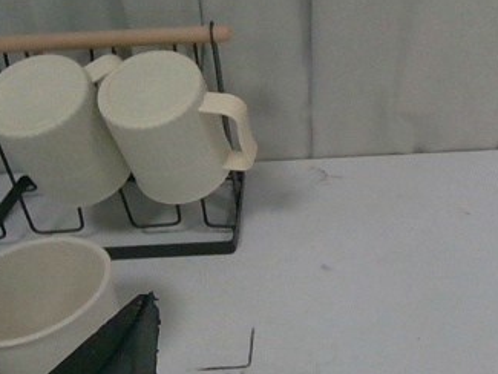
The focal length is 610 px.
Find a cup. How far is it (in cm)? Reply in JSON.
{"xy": [42, 114], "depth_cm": 41.7}
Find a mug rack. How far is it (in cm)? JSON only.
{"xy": [167, 238], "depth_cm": 53.4}
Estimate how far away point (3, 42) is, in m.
0.483
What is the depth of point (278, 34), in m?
0.552
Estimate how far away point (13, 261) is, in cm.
39.2
